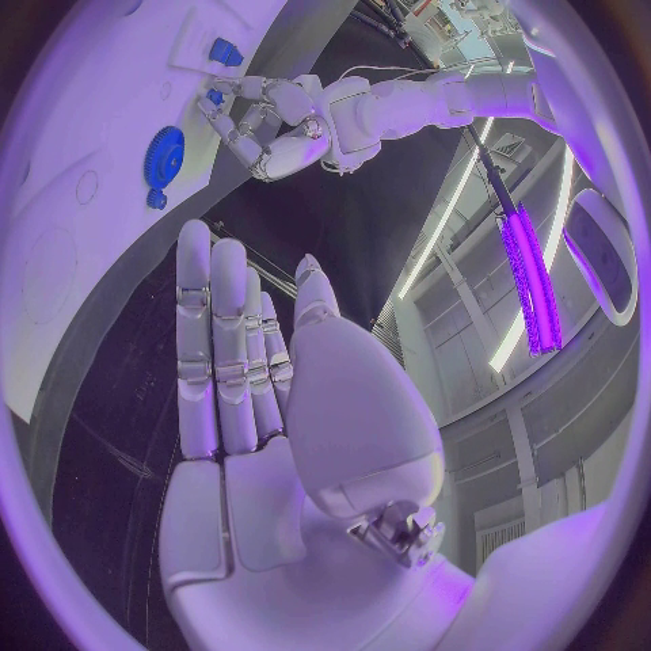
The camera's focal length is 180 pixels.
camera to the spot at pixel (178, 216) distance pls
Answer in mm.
228 millimetres
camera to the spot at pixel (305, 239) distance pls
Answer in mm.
908 millimetres
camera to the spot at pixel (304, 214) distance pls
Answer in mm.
855 millimetres
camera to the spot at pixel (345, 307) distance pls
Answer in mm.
1115 millimetres
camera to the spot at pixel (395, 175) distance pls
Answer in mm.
790 millimetres
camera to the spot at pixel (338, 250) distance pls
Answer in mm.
956 millimetres
